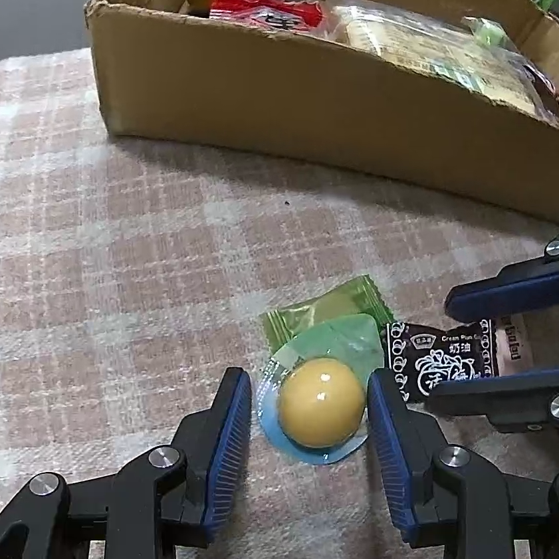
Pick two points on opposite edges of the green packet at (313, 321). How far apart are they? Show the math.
True span ≈ 4.5 cm
Opposite edges: (265, 338), (382, 298)
Apparent span = √((382 - 265)² + (338 - 298)²) = 124 px
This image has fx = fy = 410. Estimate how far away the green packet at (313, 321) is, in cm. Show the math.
Depth = focal length × true span / apparent span = 410 × 4.5 / 124 = 14.9 cm
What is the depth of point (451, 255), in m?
0.169
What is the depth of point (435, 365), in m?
0.136
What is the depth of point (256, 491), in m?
0.111
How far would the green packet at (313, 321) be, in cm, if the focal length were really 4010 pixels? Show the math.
Depth = focal length × true span / apparent span = 4010 × 4.5 / 124 = 145.5 cm
